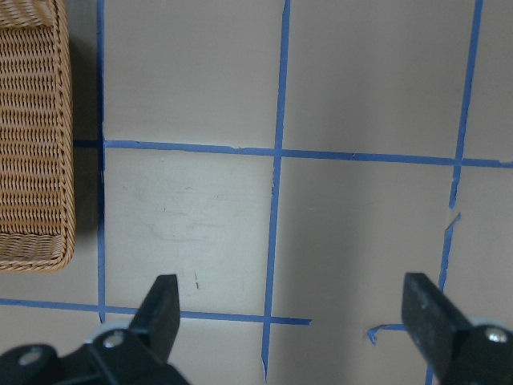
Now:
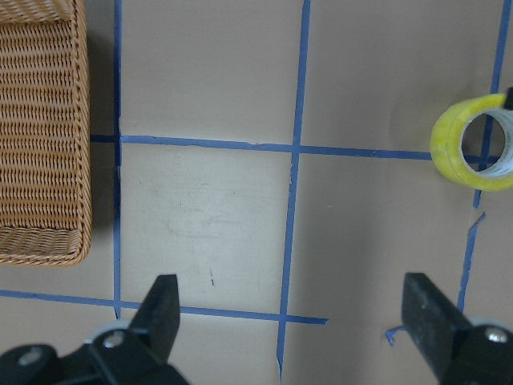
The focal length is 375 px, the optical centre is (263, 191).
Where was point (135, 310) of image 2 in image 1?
[121, 314]
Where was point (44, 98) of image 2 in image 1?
[26, 103]
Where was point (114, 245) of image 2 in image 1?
[98, 250]
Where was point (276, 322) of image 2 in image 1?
[261, 324]
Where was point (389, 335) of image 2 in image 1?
[372, 334]
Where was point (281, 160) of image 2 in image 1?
[264, 163]
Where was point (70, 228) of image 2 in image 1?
[54, 234]
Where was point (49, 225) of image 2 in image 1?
[32, 231]
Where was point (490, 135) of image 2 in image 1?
[464, 138]
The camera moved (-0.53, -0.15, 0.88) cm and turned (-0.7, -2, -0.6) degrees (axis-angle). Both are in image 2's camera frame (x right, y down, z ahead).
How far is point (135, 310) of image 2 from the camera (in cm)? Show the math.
Match in image 1: (121, 314)
Lens distortion: small
With the camera's turn undone = (121, 314) rotated by (0.7, 2, 0.6) degrees = (135, 306)
Parallax in y = 306 - 310 = -4 px, too small to triangulate
Estimated depth ≈ 53.5 cm
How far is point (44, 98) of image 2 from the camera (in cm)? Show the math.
Match in image 1: (26, 103)
Lens distortion: small
With the camera's turn undone = (26, 103) rotated by (0.7, 2, 0.6) degrees = (44, 98)
Parallax in x = 44 - 44 = 0 px, too small to triangulate
Estimated depth ≈ 48.4 cm
